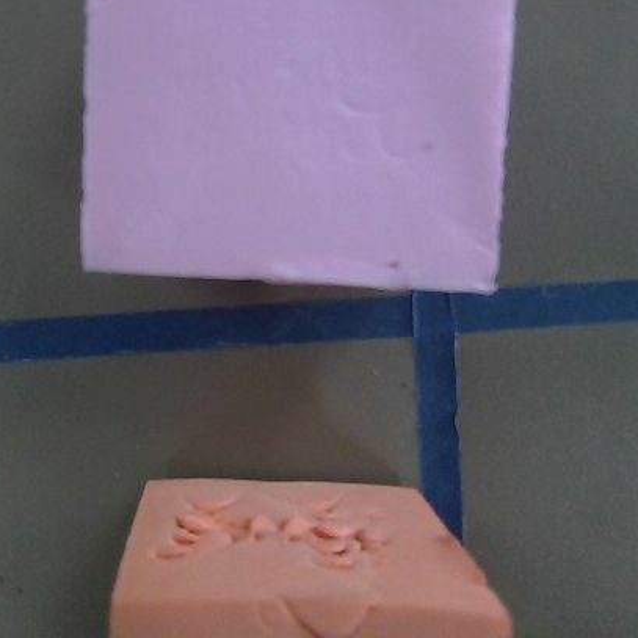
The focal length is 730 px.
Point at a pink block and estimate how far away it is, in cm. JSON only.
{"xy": [300, 83], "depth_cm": 10.5}
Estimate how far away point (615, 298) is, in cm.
16.7
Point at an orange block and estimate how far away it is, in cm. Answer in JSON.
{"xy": [306, 576], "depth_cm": 11.9}
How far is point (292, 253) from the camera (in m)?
0.11
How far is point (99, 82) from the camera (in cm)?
10.5
